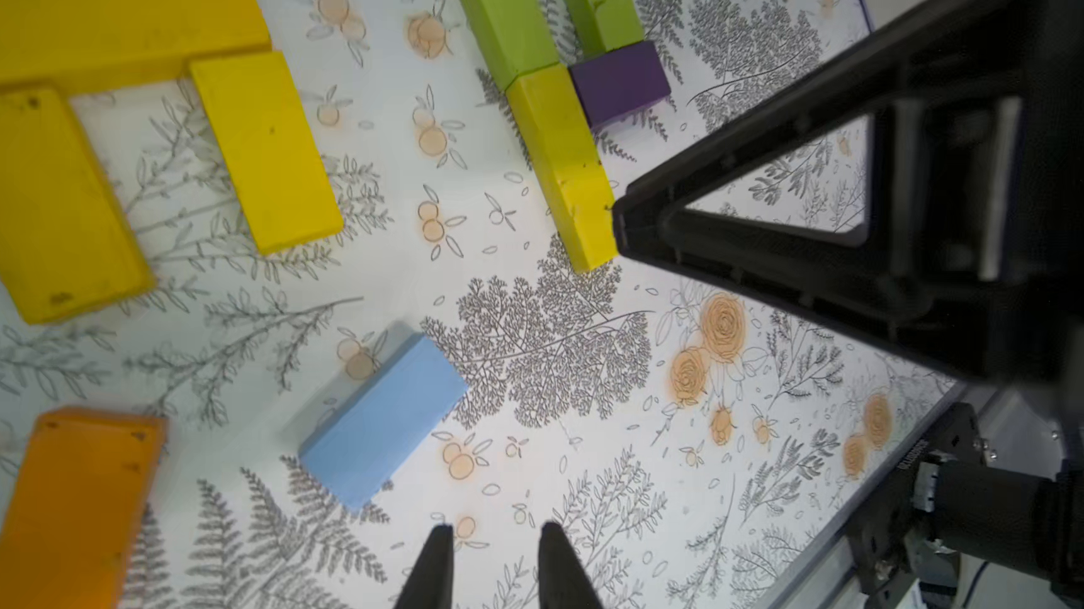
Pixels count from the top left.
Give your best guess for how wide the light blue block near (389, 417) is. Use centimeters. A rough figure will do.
3 centimeters
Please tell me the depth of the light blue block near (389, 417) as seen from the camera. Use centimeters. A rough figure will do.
16 centimeters
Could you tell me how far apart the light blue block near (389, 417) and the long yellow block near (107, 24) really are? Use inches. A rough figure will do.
6 inches
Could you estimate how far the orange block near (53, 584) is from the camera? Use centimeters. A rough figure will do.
12 centimeters
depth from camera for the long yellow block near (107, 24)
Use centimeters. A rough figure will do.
13 centimeters
